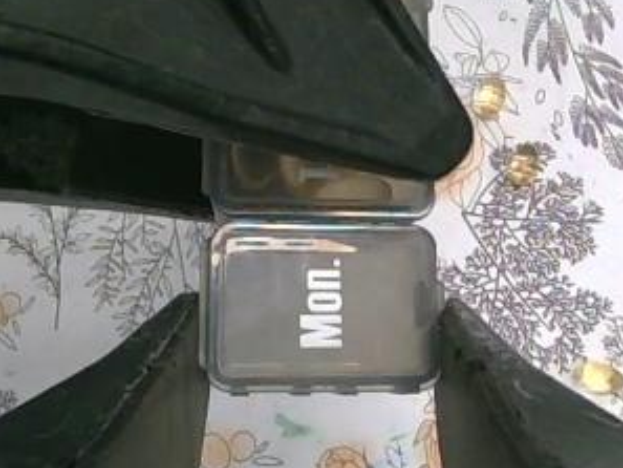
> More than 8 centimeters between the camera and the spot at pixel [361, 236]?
Yep
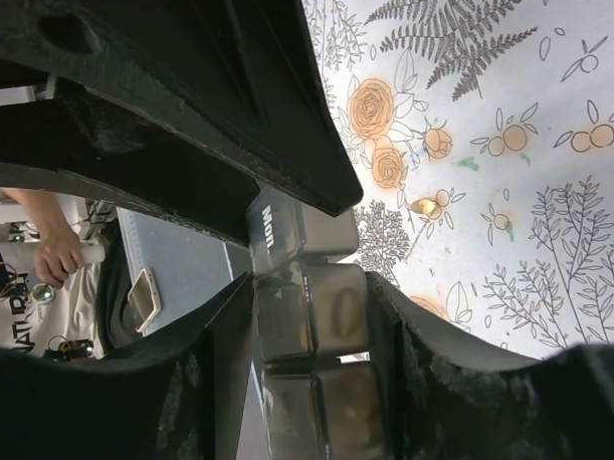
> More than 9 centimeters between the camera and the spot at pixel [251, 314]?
Yep
